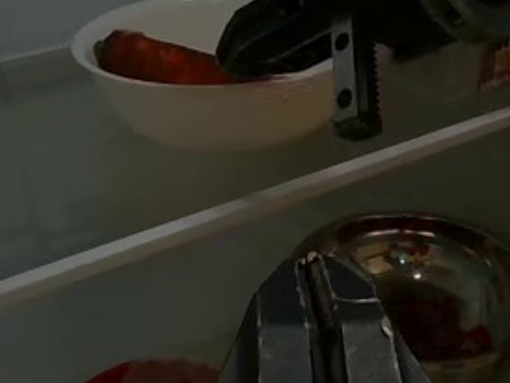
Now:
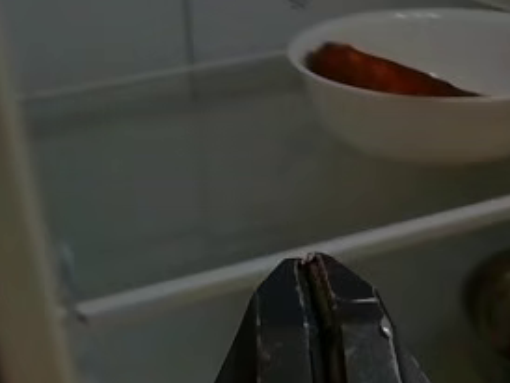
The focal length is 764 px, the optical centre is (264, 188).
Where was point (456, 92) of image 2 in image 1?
[246, 77]
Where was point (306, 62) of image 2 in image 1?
[92, 54]
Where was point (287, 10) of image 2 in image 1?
out of view
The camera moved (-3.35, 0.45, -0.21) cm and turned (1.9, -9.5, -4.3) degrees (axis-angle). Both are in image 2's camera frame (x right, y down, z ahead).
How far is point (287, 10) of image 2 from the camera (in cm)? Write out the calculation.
Same point in image 1: out of view, so can't triangulate
Depth by eye ≈ 49.2 cm
